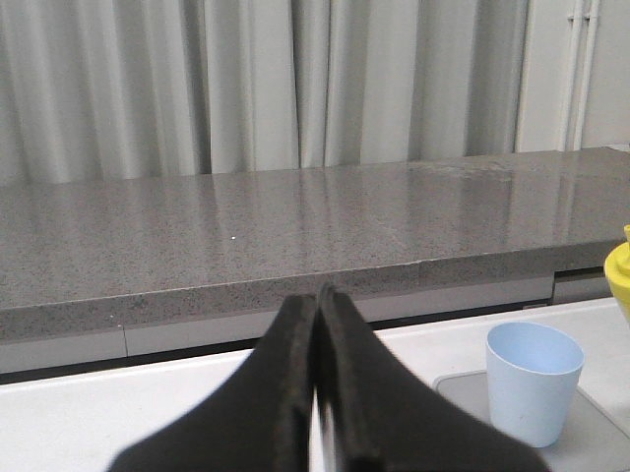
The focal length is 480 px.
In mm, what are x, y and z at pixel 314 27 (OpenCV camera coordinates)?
(-3, -422, 1093)

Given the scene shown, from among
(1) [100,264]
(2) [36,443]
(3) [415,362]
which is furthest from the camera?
(1) [100,264]

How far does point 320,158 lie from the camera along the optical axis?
1210 mm

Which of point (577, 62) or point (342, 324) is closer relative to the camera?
point (342, 324)

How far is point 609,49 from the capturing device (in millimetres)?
1272

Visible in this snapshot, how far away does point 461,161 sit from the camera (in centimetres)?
121.9

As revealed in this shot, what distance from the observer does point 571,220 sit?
0.768 metres

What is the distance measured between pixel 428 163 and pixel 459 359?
70.9cm

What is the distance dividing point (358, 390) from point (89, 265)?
2.130ft

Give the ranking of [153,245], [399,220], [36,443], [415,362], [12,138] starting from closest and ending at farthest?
[36,443] < [415,362] < [153,245] < [399,220] < [12,138]

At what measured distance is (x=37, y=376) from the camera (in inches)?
22.62

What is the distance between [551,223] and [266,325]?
469 mm

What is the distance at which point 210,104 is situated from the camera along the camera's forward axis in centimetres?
111.1

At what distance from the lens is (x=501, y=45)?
1.239 metres

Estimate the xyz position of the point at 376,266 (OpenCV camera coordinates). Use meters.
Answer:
(0.077, 0.067, 0.615)

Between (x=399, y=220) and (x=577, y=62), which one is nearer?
(x=399, y=220)

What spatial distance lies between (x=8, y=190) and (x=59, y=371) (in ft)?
2.111

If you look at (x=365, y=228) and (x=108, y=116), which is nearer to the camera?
(x=365, y=228)

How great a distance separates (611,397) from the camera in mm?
514

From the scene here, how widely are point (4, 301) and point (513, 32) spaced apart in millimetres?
1224

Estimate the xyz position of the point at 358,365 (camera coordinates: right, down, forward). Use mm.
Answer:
(7, 26, 83)

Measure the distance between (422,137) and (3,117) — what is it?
0.981m

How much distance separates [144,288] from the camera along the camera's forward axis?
573 mm
